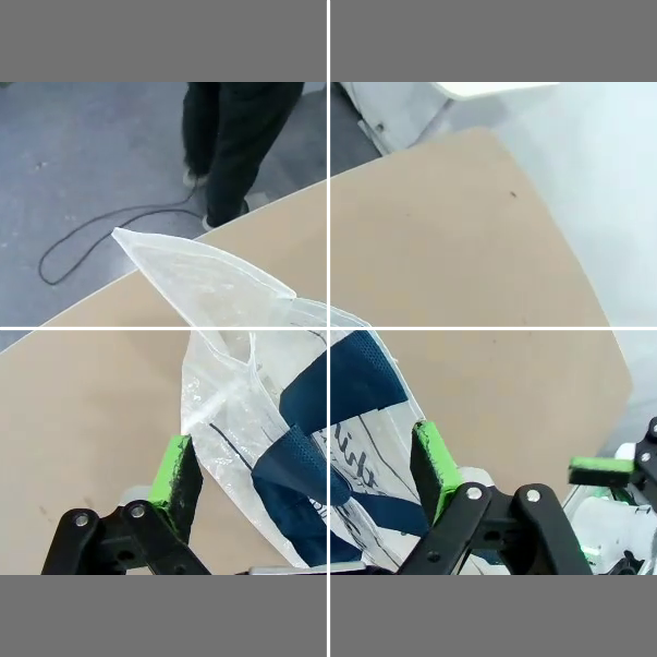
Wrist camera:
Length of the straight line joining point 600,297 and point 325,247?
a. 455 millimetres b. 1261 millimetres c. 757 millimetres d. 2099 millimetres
b
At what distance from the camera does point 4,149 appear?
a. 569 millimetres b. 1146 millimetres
b
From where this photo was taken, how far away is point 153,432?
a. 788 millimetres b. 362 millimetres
b
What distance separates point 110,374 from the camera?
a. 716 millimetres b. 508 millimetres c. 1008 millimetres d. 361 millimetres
d
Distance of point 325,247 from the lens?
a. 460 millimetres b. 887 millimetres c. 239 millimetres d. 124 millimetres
a
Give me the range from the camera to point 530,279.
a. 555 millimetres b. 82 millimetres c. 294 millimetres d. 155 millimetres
a
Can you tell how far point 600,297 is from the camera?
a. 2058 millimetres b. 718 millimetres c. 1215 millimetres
c
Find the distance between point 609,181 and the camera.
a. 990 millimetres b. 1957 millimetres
a
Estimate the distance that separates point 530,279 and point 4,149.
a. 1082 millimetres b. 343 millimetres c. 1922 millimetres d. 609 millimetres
c
